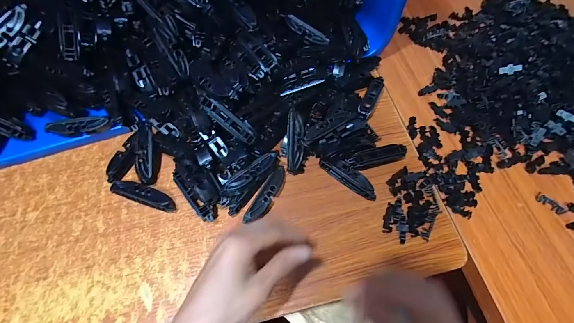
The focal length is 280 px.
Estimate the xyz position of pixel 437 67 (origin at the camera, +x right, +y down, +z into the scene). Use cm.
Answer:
(24.3, -15.1, 45.4)

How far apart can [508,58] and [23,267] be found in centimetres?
68.4

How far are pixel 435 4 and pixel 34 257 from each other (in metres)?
0.726

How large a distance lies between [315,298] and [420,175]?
19.9 cm

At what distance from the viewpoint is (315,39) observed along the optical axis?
41.1 centimetres

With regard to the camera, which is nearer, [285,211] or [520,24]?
[285,211]

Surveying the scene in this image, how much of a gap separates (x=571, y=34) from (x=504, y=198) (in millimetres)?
301

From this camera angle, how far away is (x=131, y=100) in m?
0.368

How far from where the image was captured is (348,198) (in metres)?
0.350

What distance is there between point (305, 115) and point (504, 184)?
27.6 cm

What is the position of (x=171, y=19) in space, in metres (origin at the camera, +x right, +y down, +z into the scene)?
(-0.140, -0.173, 0.351)

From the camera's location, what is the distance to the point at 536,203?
353 millimetres

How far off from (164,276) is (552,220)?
46.9 cm

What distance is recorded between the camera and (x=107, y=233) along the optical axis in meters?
0.333

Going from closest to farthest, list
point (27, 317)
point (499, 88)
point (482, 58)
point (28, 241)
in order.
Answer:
point (27, 317) → point (28, 241) → point (499, 88) → point (482, 58)

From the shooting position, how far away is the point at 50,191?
0.358 meters

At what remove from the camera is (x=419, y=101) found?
42.6 cm

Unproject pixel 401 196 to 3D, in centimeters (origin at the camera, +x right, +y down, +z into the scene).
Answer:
(14.3, 4.4, 35.1)

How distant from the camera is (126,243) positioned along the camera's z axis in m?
0.327

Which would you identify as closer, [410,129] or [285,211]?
[285,211]

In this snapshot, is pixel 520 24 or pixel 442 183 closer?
pixel 442 183

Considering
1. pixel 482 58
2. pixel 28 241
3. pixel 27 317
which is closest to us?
pixel 27 317

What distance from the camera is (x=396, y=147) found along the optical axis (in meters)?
0.365
